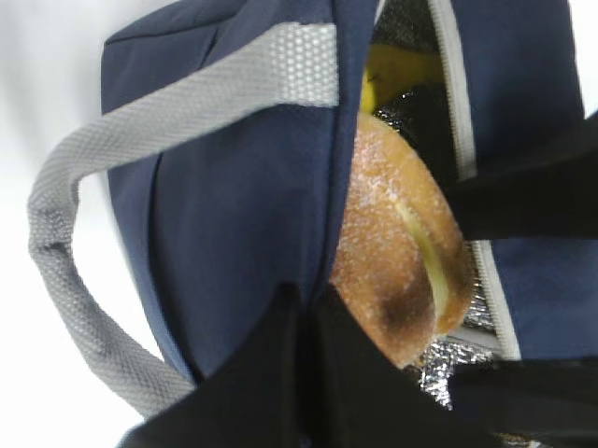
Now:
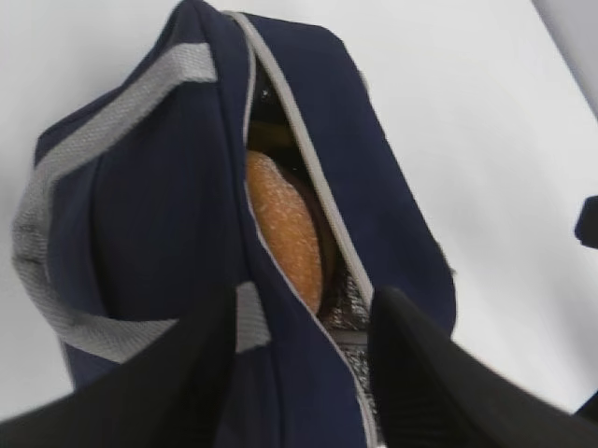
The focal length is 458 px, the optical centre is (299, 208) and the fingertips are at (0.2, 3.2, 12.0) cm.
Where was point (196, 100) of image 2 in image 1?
[296, 135]
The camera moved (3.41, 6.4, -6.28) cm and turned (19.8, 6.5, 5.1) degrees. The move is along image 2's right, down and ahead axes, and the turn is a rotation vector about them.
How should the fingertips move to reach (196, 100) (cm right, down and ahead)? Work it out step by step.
In image 1: (296, 135)
Lens distortion: small
Without the rotation = (296, 135) rotated by (-19.8, -6.5, -5.1) degrees = (244, 298)
Shift in y = 298 - 100 = 198 px
Pixels from centre = 298 - 208 = 90 px
Depth = (focal length × move down - pixels from centre × move ahead) / shift = (458 × 6.4 - 90 × (-6.28)) / 198 = (2931.2 - (-565.2)) / 198 = 3496.4 / 198 = 17.7 cm
Right of the camera = (x - centre x) × depth / focal length = (196 - 299) × 17.7 / 458 = -4.0 cm
Down from the camera = (y - centre y) × depth / focal length = (100 - 208) × 17.7 / 458 = -4.2 cm
From the fingertips = (right, down, depth) - fingertips = (-4.0, -4.2, 17.7) - (0.2, 3.2, 12.0) = (-4.2, -7.4, 5.7) cm
Would closing now pinch that exact spot? no
